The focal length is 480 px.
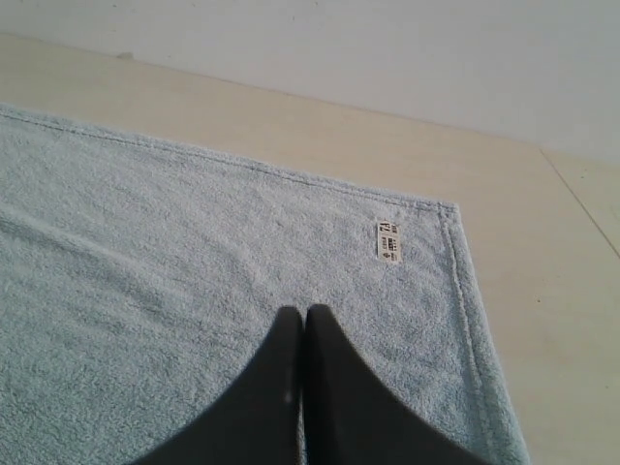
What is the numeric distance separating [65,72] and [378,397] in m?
0.619

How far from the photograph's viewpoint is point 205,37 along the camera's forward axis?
2.034 feet

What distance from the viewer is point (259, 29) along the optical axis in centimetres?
60.7

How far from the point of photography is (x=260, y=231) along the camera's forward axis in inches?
16.10

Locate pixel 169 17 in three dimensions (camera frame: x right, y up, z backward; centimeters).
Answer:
(-17.6, 24.6, -60.8)

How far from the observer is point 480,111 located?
2.153 ft

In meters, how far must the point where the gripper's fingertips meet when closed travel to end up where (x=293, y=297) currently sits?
0.234

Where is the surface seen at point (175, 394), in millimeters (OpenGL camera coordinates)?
(-76, -104, -274)

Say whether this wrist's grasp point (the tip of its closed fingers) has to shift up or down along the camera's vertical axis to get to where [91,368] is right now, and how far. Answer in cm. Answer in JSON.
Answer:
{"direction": "down", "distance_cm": 5.8}

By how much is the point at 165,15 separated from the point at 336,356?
0.615 meters

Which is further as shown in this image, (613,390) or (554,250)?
(554,250)

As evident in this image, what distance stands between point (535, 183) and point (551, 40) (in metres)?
0.175

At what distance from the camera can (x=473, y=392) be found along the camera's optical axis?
31.8cm

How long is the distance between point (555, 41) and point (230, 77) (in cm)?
41.3

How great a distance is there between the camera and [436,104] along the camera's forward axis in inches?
25.77

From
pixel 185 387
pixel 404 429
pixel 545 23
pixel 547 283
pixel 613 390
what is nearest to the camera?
pixel 404 429

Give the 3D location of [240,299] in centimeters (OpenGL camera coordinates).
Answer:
(-4.8, -6.2, -34.0)

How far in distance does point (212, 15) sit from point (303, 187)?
279mm

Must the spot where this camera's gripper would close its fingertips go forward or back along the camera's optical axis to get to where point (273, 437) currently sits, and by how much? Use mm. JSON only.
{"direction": "back", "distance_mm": 56}

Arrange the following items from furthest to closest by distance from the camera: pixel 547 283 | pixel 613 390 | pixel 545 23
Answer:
pixel 545 23, pixel 547 283, pixel 613 390

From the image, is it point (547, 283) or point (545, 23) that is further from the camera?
point (545, 23)

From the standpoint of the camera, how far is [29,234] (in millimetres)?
355

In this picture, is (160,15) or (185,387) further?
(160,15)

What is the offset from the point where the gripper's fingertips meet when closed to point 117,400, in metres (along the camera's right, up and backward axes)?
(-0.105, -0.072, -0.145)

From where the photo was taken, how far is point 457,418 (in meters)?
0.299

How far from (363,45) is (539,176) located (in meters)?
0.276

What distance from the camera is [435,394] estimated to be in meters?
0.310
